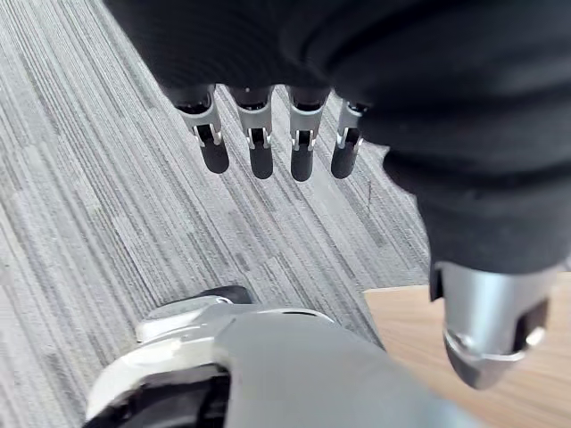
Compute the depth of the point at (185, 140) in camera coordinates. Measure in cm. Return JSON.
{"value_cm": 65.9}

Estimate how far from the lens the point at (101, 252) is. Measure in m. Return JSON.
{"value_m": 0.545}

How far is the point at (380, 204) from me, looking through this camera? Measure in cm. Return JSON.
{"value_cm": 75.8}

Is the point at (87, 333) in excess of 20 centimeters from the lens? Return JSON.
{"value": true}

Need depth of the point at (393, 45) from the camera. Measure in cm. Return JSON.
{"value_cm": 3.9}

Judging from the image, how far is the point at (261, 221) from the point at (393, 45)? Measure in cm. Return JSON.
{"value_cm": 62.3}

